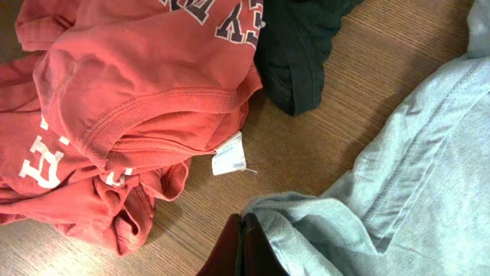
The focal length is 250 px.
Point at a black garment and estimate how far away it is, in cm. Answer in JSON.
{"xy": [298, 31], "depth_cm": 21.1}
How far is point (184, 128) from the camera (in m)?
0.202
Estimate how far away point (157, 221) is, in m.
0.243
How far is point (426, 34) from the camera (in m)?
0.225
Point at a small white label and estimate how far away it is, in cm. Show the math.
Location: (228, 159)
Edges: (215, 155), (242, 150)
Apparent span = √((242 − 215)² + (155 − 150)²) = 27 px
Physical span ≈ 2.7 cm
Depth = focal length × physical span ÷ apparent span = 250 × 2.7 ÷ 27 = 25.0 cm
